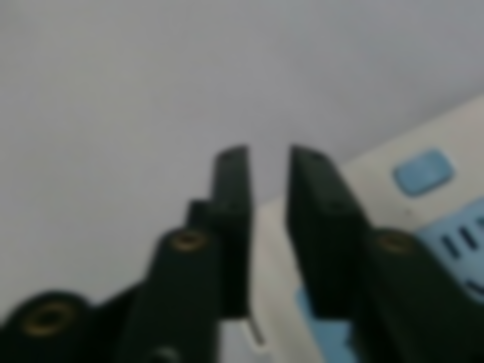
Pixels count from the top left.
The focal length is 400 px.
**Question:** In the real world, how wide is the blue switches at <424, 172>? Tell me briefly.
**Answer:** Something like 12 mm.

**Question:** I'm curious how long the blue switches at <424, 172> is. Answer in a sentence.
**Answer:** It's about 19 mm long.

